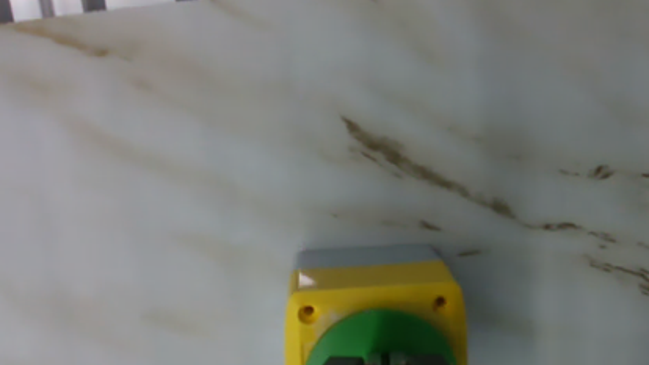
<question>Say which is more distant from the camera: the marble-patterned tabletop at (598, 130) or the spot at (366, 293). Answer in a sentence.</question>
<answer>The marble-patterned tabletop at (598, 130) is the farther one.</answer>
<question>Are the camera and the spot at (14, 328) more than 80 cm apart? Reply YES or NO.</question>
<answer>NO</answer>
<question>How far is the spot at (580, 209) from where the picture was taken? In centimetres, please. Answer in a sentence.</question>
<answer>That's 34.3 cm.</answer>
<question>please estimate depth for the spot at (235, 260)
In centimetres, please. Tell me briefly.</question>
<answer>34.3 cm, roughly.</answer>
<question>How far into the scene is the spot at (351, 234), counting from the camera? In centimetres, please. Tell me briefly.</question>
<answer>Close to 34.3 cm.</answer>
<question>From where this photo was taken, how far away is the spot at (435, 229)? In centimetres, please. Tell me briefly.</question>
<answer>Roughly 34.3 cm from the viewpoint.</answer>
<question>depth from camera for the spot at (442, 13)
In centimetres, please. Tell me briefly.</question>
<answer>32.8 cm.</answer>
